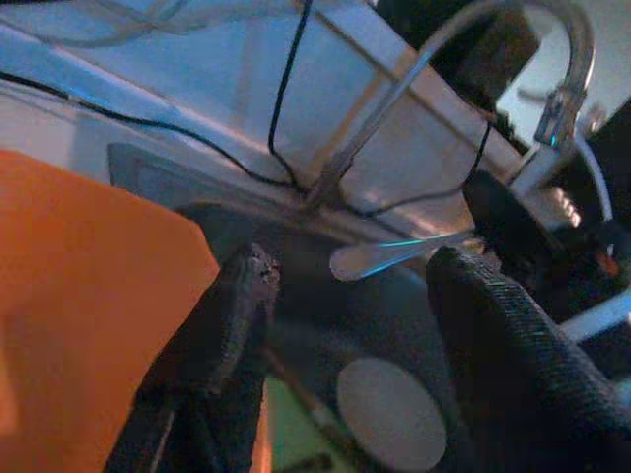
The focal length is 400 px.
The range from the camera to the faucet located at 562,89 is 32.2 cm.
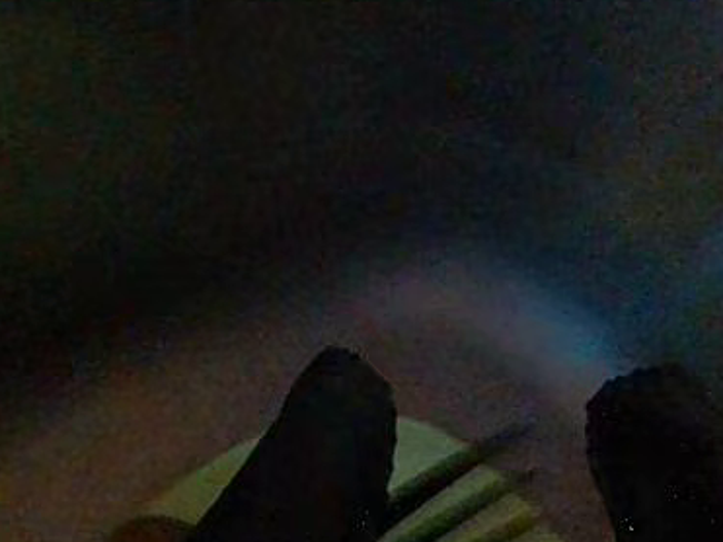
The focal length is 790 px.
The range from the camera to the spot at 688,78 is 24.8 cm.
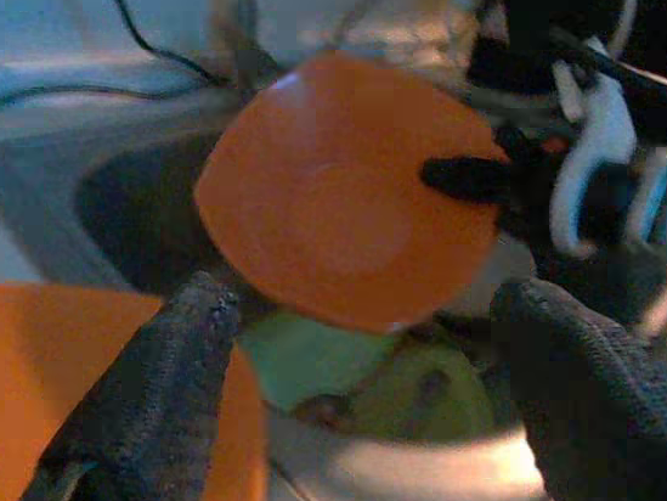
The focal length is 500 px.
The range from the camera to the spot at 604,198 is 25.1 cm.
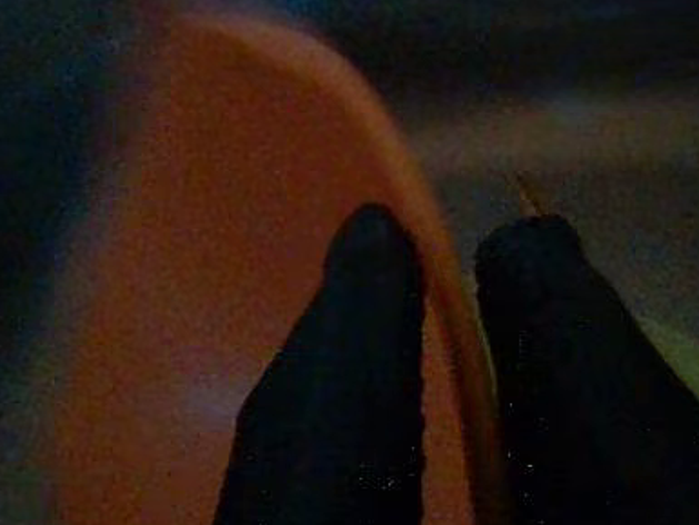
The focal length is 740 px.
The range from the camera to the spot at 382,436 is 6.5 cm.
